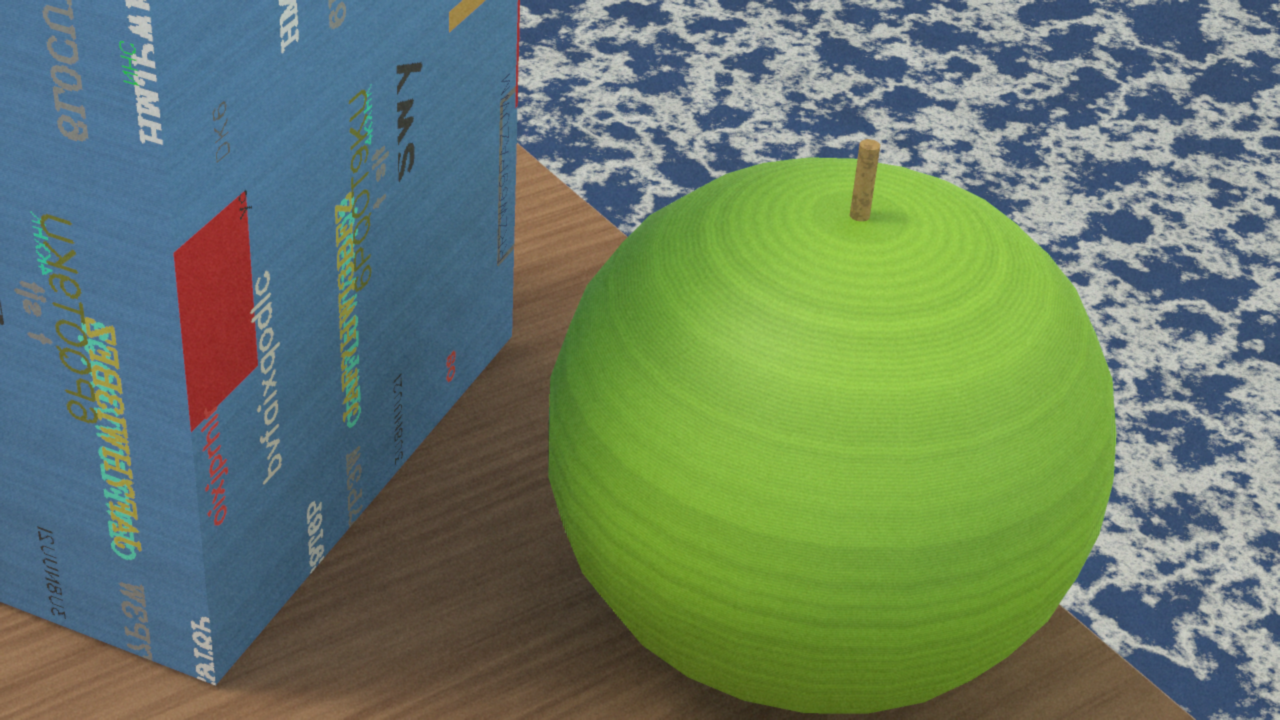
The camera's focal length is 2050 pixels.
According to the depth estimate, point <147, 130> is 22 centimeters from the camera.
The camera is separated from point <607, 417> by 25 centimeters.
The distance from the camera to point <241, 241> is 25 centimeters.
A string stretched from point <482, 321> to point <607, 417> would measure 8 centimeters.
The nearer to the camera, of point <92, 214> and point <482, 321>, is point <92, 214>.
